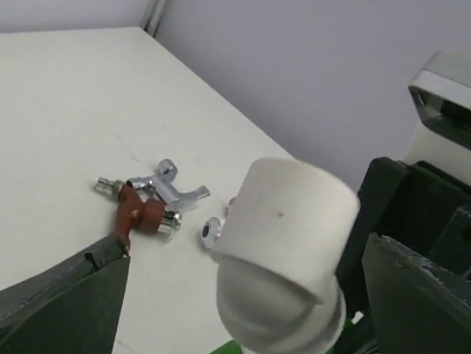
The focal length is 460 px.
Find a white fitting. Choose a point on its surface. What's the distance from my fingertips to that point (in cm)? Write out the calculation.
Where the fingertips would meet: pixel (245, 246), depth ≈ 14.9 cm
White fitting: pixel (280, 244), depth ≈ 13.1 cm
Forward = object depth - fingertip depth = 13.1 - 14.9 = -1.8 cm
Right of the fingertips ≈ 1.0 cm
Down from the fingertips ≈ -0.3 cm
Total distance = √(forward² + right² + down²) = √((-1.8)² + 1.0² + (-0.3)²) = 2.1 cm
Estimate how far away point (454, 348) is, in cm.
8.5
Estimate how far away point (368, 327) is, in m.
0.213
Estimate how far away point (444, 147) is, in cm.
23.6
